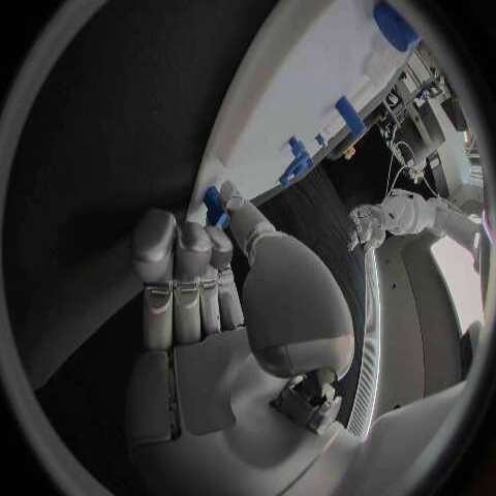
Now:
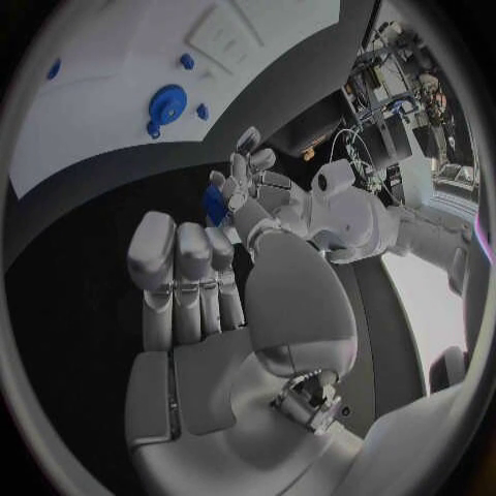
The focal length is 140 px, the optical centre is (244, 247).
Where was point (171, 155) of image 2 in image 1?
[274, 189]
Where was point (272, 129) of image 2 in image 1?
[330, 149]
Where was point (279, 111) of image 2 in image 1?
[339, 137]
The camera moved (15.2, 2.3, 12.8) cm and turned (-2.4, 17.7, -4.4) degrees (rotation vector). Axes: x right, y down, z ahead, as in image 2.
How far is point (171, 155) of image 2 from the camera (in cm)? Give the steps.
Same point in image 1: (274, 189)
Lens distortion: too large to triangulate
Depth by eye ≈ 28.2 cm
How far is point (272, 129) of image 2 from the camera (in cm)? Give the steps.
Same point in image 1: (330, 149)
Lens distortion: too large to triangulate
Depth by eye ≈ 52.3 cm
